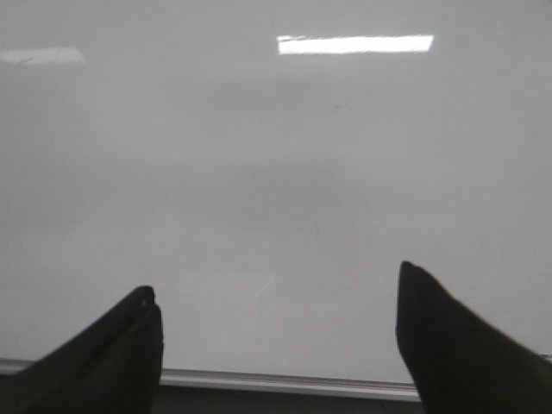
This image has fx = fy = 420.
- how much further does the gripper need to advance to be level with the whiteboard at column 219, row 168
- Something like 0.231 m.
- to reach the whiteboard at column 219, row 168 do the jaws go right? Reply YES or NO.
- NO
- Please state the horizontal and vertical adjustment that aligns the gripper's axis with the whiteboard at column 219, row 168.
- It's 0.048 m left and 0.028 m down.
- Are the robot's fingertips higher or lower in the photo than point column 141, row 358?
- The robot's fingertips are higher in the photo.
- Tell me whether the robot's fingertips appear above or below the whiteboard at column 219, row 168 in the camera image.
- The robot's fingertips appear below the whiteboard at column 219, row 168 in the camera image.
